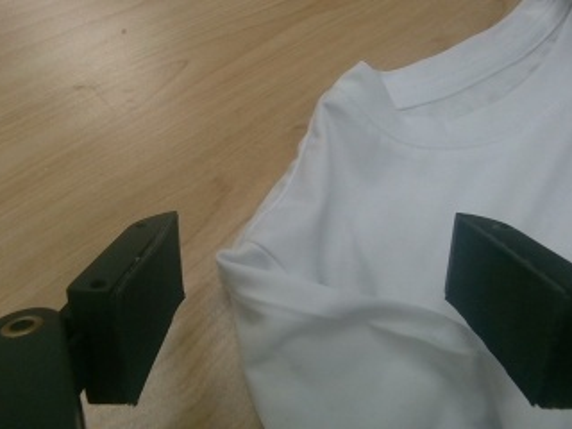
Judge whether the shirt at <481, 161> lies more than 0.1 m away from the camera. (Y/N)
Y

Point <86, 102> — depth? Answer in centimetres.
~15.6 cm

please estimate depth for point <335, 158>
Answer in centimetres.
~13.4 cm

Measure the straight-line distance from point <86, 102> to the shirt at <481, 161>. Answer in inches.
~6.2 in

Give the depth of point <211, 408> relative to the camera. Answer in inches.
~4.1 in

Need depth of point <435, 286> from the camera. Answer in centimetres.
~12.2 cm

